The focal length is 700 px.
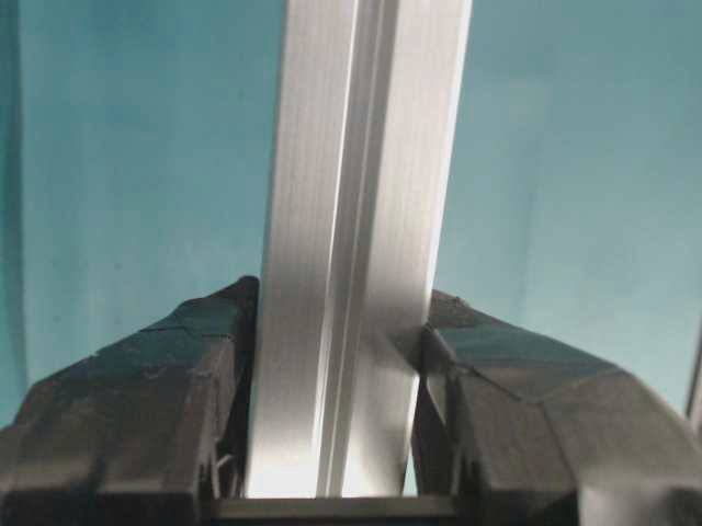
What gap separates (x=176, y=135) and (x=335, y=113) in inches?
13.78

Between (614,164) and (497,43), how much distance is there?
115mm

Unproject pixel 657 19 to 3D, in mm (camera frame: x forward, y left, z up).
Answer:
(444, -204, 154)

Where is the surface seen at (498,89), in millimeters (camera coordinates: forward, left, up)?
(451, -103, 110)

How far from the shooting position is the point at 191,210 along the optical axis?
459mm

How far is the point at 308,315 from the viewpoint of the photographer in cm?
12.2

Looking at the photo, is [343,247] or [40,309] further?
[40,309]

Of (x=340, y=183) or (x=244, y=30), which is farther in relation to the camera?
(x=244, y=30)

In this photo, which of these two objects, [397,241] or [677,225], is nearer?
[397,241]

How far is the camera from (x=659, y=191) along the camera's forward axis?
0.473 meters

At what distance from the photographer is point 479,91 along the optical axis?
17.74 inches

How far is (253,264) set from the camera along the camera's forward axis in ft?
1.542

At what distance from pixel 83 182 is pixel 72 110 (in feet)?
0.151

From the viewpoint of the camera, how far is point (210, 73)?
43.8 centimetres

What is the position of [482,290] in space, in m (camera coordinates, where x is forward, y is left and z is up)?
(0.486, -0.100, -0.023)

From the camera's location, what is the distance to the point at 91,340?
1.569 feet

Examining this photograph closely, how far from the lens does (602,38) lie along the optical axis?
447mm

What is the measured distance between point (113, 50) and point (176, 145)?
2.68 inches

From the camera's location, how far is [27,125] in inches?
17.30

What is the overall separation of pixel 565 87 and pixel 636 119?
0.054 metres

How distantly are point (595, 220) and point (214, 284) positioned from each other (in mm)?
263
